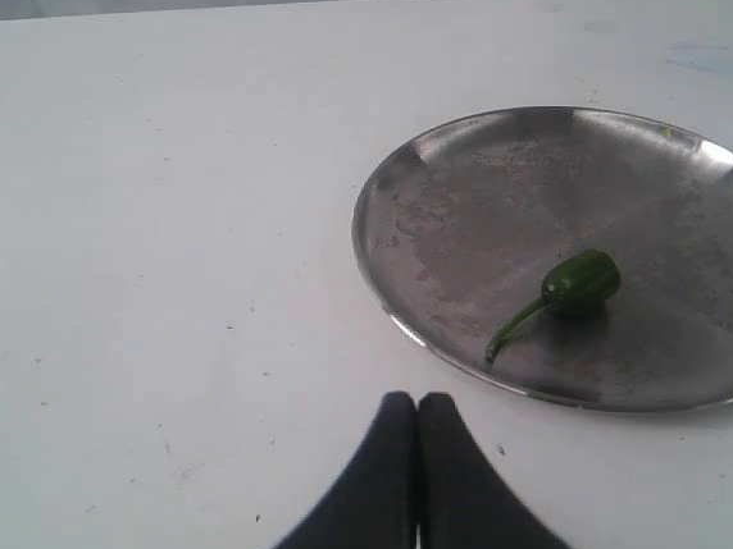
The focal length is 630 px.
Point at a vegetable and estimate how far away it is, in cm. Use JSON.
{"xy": [583, 278], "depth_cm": 30.7}
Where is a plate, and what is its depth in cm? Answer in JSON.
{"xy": [667, 198], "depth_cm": 38.6}
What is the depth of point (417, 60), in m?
0.56
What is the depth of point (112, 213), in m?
0.39
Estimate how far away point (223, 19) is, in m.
0.66
